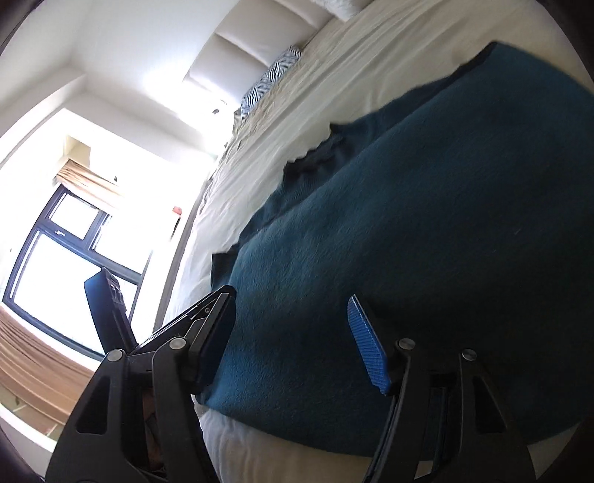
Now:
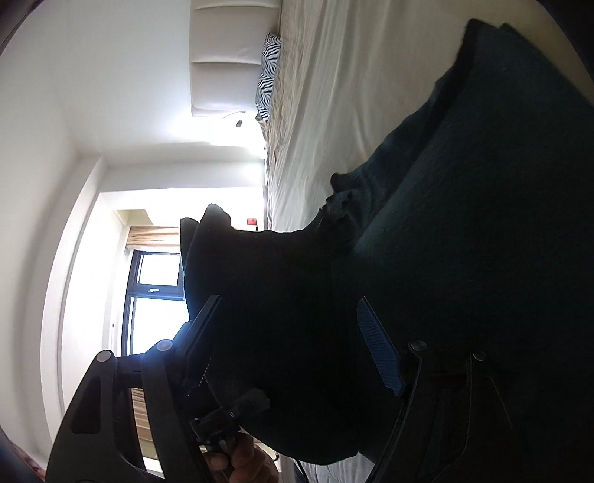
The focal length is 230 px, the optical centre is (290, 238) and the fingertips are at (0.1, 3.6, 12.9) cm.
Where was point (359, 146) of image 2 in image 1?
[368, 106]
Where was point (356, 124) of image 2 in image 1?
[369, 96]
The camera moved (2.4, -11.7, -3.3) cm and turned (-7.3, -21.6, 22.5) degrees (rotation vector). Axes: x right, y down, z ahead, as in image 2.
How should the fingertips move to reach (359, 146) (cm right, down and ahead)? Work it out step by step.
Same point in image 1: (368, 106)
Lens distortion: too large to triangulate
Estimated depth ≈ 18.7 cm
Right of the camera ≈ 6.2 cm
Down from the camera ≈ -8.2 cm
From the fingertips = (right, down, depth) − fingertips = (6.2, -8.2, 18.7) − (0.1, 3.6, 12.9) = (6.1, -11.8, 5.8) cm
Between the fingers? no
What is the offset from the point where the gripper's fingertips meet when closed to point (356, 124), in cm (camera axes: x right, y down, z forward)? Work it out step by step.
Same point in image 1: (369, 96)
Lens distortion: too large to triangulate
Estimated depth ≈ 18.9 cm
Right of the camera ≈ 6.2 cm
Down from the camera ≈ -10.6 cm
From the fingertips = (right, down, depth) − fingertips = (6.2, -10.6, 18.9) − (0.1, 3.6, 12.9) = (6.1, -14.2, 6.0) cm
Between the fingers? no
